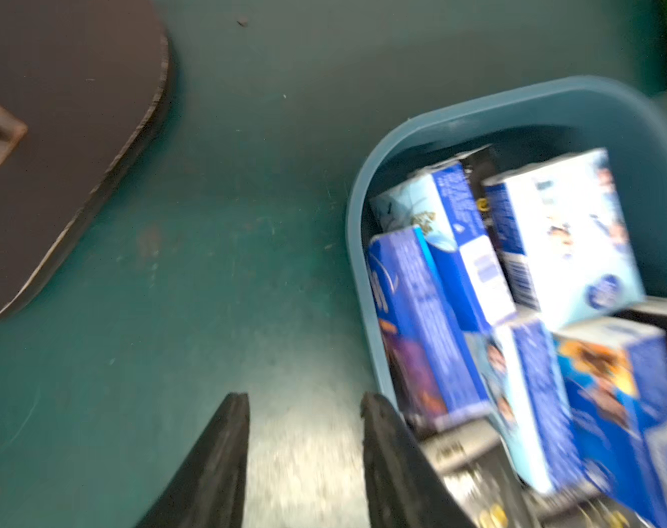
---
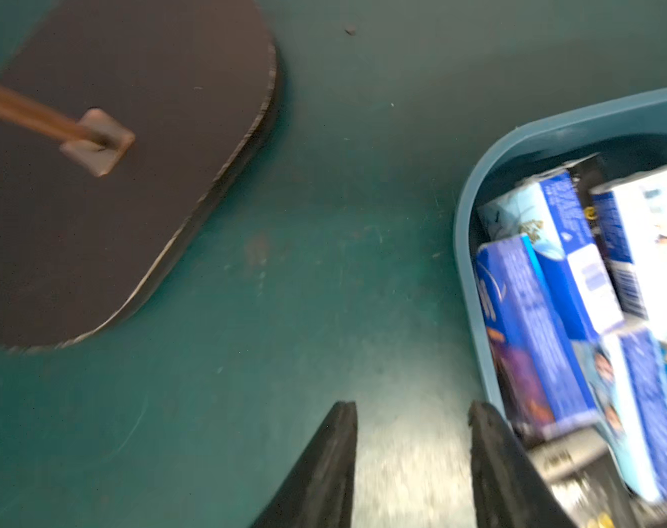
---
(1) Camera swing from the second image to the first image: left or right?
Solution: right
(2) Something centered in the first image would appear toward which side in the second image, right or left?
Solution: right
